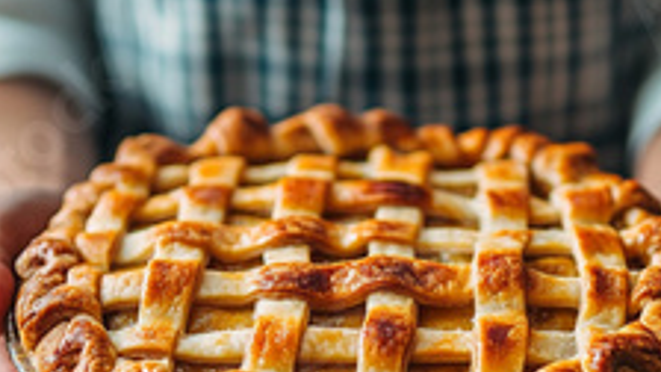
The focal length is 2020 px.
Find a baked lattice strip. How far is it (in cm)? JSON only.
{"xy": [320, 237], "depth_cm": 70.5}
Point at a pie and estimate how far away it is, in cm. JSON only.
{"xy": [358, 302], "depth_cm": 68.2}
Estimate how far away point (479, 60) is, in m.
0.87
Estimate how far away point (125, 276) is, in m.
0.69
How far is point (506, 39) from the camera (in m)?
0.87
